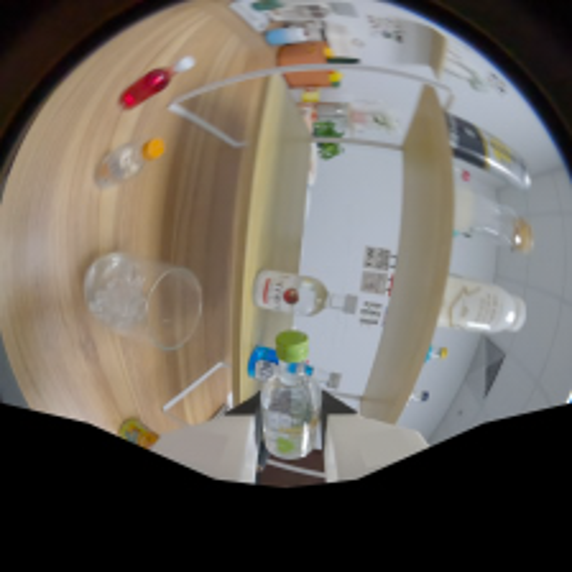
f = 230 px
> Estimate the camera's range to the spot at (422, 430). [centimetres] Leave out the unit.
194.5
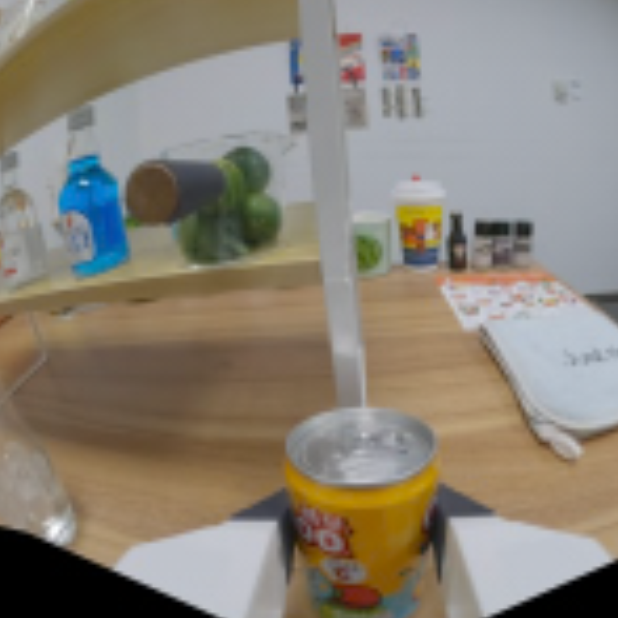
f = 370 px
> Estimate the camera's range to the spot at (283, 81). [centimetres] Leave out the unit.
166.7
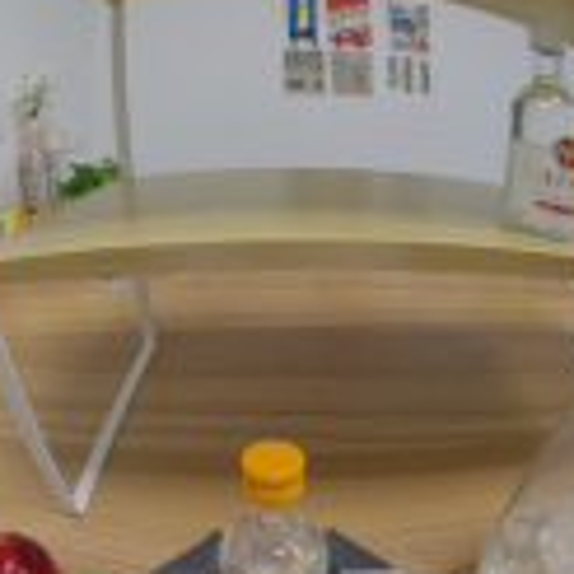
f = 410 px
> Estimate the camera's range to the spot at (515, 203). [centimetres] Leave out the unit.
15.2
